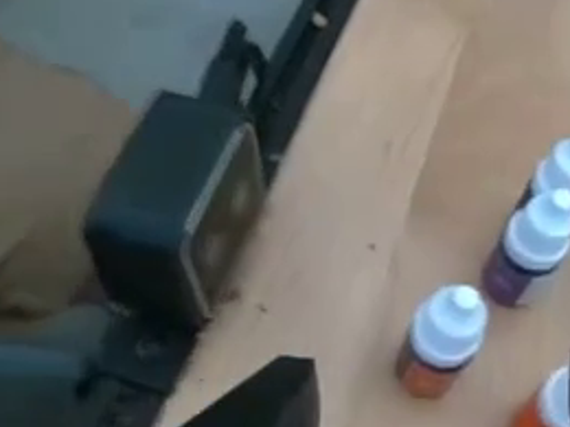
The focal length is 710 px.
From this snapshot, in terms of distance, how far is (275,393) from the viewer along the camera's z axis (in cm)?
8.7

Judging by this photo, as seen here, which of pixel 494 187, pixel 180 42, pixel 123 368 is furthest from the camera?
pixel 180 42

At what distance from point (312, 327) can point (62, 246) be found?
0.303m

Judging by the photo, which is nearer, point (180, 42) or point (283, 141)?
point (283, 141)

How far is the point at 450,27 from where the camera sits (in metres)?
0.274

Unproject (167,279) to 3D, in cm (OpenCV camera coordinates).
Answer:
(-2.7, 1.6, 17.5)

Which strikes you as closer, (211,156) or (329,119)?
(211,156)

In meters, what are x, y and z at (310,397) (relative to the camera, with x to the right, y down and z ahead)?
(0.003, 0.024, 0.092)

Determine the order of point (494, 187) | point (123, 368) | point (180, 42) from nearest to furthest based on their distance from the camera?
point (123, 368)
point (494, 187)
point (180, 42)

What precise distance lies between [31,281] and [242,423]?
428 millimetres

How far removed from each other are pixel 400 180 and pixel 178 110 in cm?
8.6

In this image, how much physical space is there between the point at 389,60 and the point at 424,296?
0.096 m

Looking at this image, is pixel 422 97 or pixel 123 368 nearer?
pixel 123 368

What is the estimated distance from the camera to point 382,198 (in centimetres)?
23.2

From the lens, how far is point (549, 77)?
10.36 inches

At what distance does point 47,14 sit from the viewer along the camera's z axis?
134.2 cm

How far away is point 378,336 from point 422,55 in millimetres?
115

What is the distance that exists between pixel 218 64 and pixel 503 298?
109mm

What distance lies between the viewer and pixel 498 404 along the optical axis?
0.197 meters

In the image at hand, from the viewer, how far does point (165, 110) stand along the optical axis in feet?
0.594

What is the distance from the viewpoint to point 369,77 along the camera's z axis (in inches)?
10.20

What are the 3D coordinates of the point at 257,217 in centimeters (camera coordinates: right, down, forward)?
(-0.7, 0.2, 21.2)

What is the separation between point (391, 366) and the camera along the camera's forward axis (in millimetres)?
202
